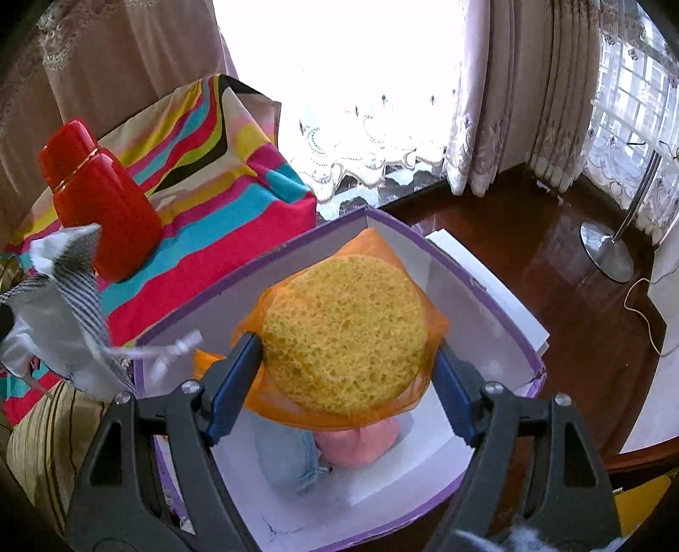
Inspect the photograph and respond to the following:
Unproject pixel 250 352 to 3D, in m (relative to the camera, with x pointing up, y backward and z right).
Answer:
(-0.036, -0.097, -0.037)

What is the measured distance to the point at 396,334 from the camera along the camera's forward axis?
4.21 inches

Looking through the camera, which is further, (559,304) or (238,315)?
(559,304)

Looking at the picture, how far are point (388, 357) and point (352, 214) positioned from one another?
19.4 cm

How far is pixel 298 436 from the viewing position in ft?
0.66

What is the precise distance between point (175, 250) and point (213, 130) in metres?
0.31

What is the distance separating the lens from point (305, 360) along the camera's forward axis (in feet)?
0.34

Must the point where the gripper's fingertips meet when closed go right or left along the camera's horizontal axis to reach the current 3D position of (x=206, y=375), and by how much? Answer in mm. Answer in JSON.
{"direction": "left", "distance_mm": 49}

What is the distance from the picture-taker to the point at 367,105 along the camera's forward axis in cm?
81.2

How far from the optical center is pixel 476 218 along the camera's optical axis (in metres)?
1.12

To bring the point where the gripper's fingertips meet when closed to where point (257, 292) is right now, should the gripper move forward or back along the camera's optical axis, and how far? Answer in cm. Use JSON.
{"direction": "forward", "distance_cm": 13.0}

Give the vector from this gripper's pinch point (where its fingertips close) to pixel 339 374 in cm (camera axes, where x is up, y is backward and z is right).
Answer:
(-0.8, 3.0, -0.2)

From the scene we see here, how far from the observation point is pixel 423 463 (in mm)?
196

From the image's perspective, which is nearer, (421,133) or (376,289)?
(376,289)

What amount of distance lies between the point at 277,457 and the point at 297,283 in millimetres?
193

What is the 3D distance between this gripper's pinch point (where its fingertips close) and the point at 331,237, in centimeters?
15.9

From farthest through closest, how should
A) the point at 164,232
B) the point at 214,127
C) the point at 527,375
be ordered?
1. the point at 214,127
2. the point at 164,232
3. the point at 527,375

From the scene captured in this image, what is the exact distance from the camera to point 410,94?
845 mm

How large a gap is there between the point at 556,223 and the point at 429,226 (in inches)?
31.04

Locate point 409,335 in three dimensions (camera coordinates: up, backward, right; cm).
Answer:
(-3.0, -10.7, 2.8)

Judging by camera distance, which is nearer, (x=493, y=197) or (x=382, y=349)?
(x=382, y=349)

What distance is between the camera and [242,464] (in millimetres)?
195

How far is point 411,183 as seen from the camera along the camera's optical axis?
1170mm

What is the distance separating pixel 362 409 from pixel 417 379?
27 mm

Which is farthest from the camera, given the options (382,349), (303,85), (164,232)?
(303,85)

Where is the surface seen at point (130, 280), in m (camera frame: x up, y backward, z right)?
(-0.023, -0.273, -0.293)

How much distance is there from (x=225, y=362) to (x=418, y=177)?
126.3cm
